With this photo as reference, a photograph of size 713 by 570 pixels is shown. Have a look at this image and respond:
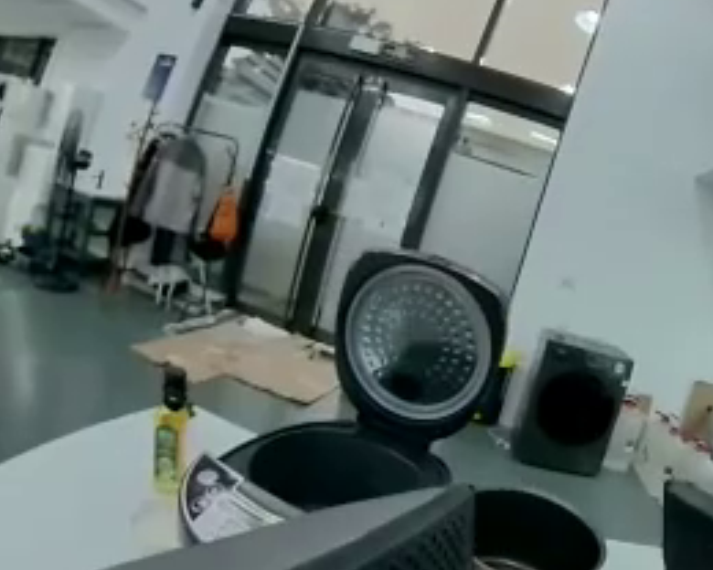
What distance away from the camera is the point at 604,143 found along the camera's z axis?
8.986 ft

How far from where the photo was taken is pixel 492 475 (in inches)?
87.41

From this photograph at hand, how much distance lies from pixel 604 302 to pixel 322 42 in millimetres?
3394

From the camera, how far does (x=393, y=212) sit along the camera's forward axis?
3611 mm

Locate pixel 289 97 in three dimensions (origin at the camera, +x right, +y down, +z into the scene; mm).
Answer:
(-700, -1684, 3927)

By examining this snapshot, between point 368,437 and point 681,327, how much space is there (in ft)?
10.195

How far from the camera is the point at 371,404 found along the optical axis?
0.662 metres

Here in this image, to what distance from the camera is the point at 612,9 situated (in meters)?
2.656

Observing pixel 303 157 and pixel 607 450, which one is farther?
pixel 303 157

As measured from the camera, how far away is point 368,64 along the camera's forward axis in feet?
11.914

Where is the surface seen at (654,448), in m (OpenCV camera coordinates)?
(1.910, 1.185, 2.210)

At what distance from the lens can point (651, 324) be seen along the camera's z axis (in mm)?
2629

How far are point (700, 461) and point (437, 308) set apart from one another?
2554 millimetres

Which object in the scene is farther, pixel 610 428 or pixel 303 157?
pixel 303 157

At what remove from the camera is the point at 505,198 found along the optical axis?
3286mm

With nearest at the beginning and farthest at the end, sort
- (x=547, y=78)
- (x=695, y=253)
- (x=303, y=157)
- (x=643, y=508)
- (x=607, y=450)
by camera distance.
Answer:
(x=643, y=508), (x=607, y=450), (x=695, y=253), (x=547, y=78), (x=303, y=157)

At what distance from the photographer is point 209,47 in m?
4.099

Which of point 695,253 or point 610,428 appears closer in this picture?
point 610,428

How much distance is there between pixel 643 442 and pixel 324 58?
13.821 ft

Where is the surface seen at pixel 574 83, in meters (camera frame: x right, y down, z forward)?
(1.695, -1.783, 2.998)

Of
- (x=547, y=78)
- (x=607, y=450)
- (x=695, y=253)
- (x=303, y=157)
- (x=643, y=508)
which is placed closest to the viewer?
(x=643, y=508)

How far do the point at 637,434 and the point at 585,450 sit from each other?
51.2 centimetres

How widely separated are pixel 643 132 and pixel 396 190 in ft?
6.975
